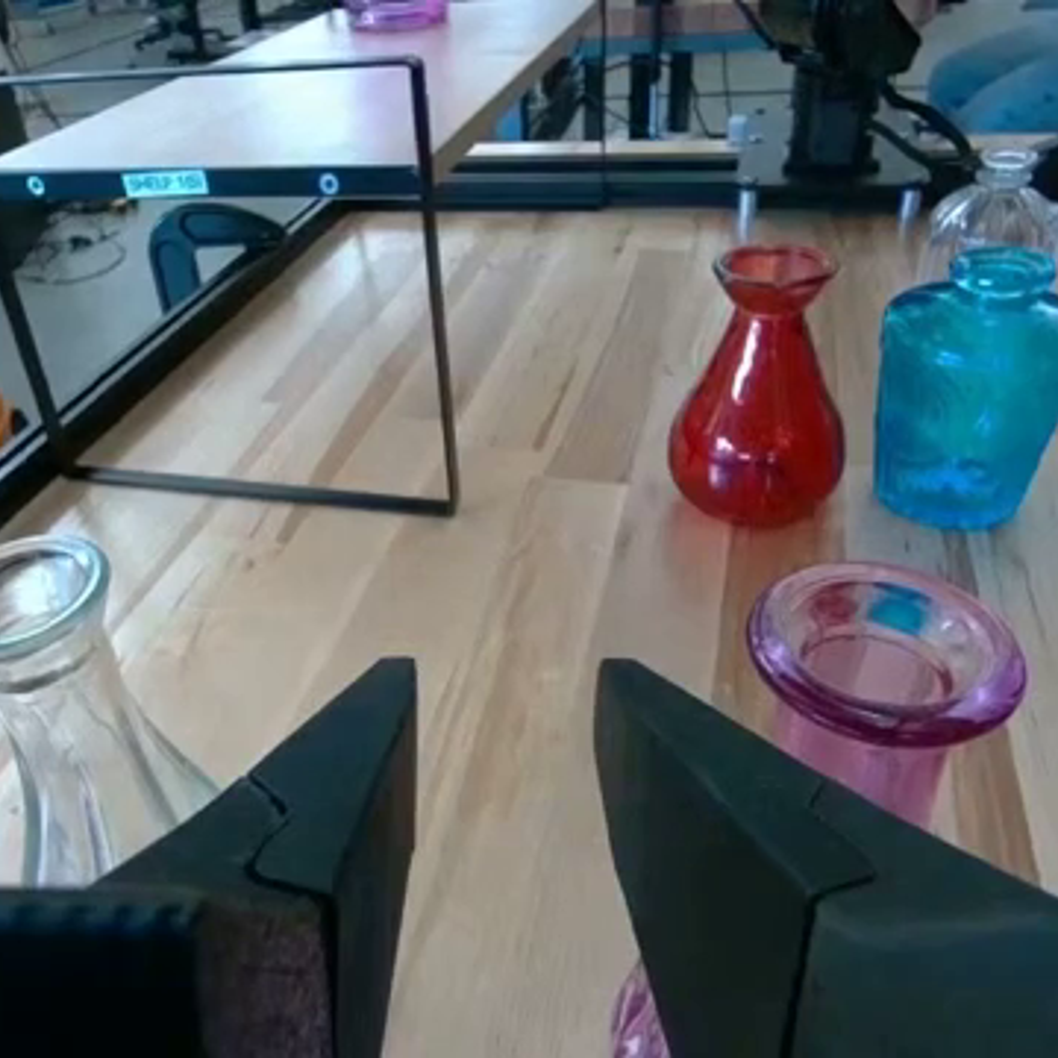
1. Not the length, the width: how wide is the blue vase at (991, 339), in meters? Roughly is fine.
About 0.07 m.
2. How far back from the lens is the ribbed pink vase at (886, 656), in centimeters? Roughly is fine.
About 13 cm.
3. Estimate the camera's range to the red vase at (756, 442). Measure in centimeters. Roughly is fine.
About 37 cm.
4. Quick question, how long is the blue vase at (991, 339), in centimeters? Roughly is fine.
About 10 cm.
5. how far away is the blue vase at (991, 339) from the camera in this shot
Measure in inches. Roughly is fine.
About 13 in.
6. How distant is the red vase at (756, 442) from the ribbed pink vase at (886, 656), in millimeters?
About 250 mm.
